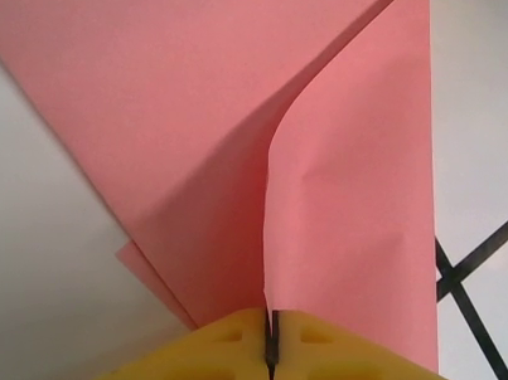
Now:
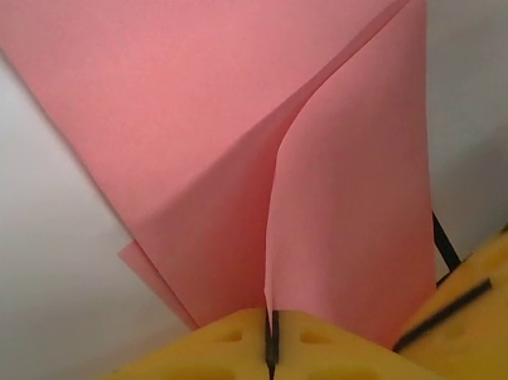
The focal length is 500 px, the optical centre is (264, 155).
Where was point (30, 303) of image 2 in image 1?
[21, 313]
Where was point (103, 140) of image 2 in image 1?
[98, 144]
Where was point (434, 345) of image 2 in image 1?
moved
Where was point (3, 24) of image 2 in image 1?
out of view
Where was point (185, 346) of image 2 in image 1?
on the gripper
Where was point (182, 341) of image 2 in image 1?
on the gripper
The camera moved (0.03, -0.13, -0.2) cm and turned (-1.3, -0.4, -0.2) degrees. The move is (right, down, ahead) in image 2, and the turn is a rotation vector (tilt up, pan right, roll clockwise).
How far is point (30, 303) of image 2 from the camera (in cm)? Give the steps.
In image 1: (21, 313)
Lens distortion: small
Corrected for the turn = (21, 313) rotated by (1.3, 0.4, 0.2) degrees = (26, 299)
Shift in x = 26 - 30 = -4 px, too small to triangulate
Depth: about 8.3 cm
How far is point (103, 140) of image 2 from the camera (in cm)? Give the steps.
In image 1: (98, 144)
Lens distortion: small
Corrected for the turn = (98, 144) rotated by (1.3, 0.4, 0.2) degrees = (102, 132)
Shift in y = 132 - 140 = -8 px, too small to triangulate
Depth: about 9.3 cm
